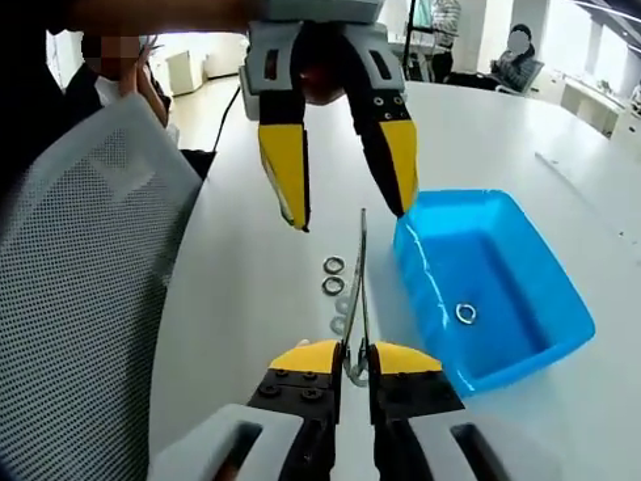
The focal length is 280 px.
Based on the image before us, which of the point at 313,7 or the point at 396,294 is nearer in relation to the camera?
the point at 313,7

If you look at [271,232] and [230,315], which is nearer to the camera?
[230,315]

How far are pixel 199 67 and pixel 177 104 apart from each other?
89.5 centimetres

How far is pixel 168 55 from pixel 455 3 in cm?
372.3

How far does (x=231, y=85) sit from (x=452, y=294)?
4.166 meters

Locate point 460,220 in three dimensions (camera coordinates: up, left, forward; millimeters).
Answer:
(18, -134, 242)

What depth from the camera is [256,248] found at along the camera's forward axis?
0.260 m

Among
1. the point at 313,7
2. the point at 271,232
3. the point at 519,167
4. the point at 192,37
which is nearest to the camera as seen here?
the point at 313,7

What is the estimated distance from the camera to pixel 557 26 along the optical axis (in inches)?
83.90

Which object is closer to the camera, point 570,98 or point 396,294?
point 396,294

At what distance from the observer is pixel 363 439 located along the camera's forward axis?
141mm

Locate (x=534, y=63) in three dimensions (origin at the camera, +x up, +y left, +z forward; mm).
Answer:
(1385, -1638, 1346)

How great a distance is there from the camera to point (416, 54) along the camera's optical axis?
1.821 meters

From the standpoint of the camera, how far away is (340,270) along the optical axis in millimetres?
236

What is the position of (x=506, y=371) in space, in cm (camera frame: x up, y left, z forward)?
(-7.5, -9.8, 11.4)

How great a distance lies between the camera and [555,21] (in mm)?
2079

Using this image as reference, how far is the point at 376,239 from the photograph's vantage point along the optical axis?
26.2cm

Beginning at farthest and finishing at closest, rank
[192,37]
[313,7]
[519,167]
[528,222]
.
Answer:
[192,37] > [519,167] > [528,222] > [313,7]

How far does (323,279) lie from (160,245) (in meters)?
0.187

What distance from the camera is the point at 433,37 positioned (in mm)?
1642

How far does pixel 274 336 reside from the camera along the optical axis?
0.198 m

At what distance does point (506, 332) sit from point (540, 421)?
0.084 meters

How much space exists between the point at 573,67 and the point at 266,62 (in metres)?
5.656
